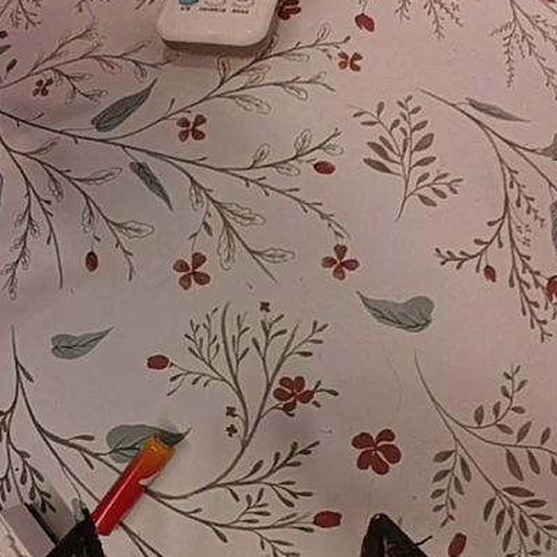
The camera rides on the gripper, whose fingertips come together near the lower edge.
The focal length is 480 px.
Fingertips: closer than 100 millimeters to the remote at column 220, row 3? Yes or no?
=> No
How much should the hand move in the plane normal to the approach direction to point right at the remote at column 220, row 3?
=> Left: 3 millimeters, then up: 123 millimeters
